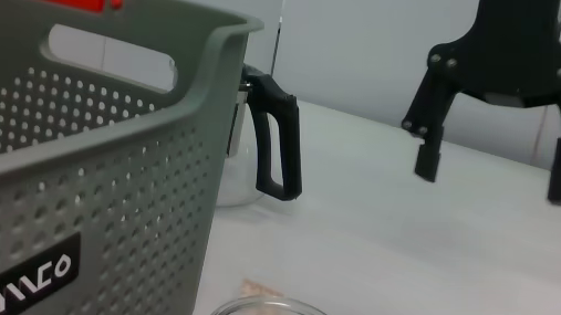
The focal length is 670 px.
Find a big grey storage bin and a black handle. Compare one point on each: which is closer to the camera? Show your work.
Big grey storage bin: pixel (89, 170), depth: about 27.0 cm
Black handle: pixel (266, 97), depth: about 56.6 cm
Comparison: 27.0 < 56.6
Closer to the camera: big grey storage bin
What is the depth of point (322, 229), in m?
0.583
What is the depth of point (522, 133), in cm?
88.3
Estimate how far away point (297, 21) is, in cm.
100.1
